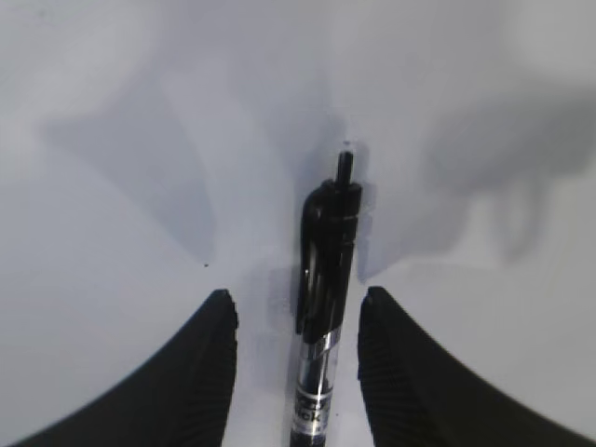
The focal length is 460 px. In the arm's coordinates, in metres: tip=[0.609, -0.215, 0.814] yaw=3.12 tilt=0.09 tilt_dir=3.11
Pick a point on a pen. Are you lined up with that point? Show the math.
Pen: pixel (331, 207)
Going straight down, the gripper lands at: (288, 267)
Gap right in the picture: about 0.012 m
Gap up in the picture: about 0.022 m
Picture right, in the arm's axes = (cos(yaw), sin(yaw)) = (cos(3.12), sin(3.12)) = (-1.000, 0.022)
Picture up, in the arm's axes = (-sin(yaw), cos(yaw)) = (-0.022, -1.000)
Move = gap right * picture right + gap up * picture up = 0.012 * (-1.000, 0.022) + 0.022 * (-0.022, -1.000) = (-0.012, -0.022) m
New position = tip + move = (0.609, -0.215) + (-0.012, -0.022) = (0.597, -0.237) m
Length of the move = sqrt((-0.012)^2 + (-0.022)^2) = 0.025 m
Lined up (within 0.02 m)? 0.025 >= 0.02, so no
